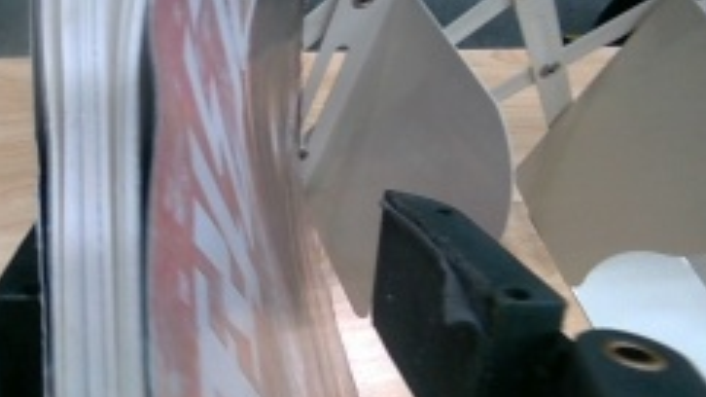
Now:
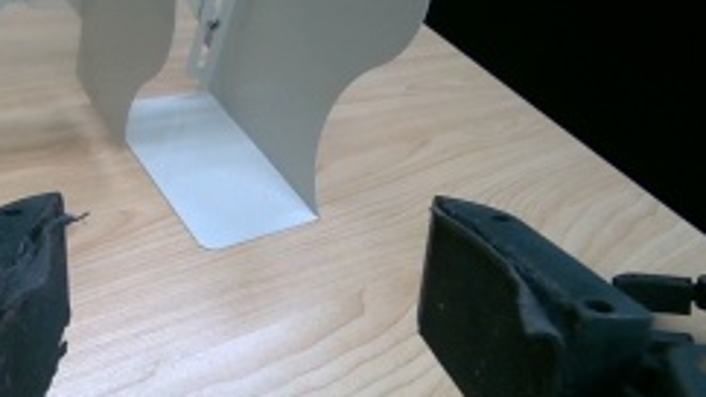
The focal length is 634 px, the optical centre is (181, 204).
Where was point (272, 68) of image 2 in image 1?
out of view
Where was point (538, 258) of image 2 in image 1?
on the gripper
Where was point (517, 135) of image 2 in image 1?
out of view
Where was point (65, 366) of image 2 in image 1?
out of view
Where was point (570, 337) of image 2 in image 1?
on the gripper
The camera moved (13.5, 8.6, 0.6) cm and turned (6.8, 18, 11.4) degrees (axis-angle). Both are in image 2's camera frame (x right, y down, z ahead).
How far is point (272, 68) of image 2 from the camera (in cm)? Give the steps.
Match in image 1: out of view, so can't triangulate
Depth by eye: about 39.7 cm
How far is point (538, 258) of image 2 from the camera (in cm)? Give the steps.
Match in image 1: it moves with the camera, so can't triangulate
Depth by eye: about 7.9 cm
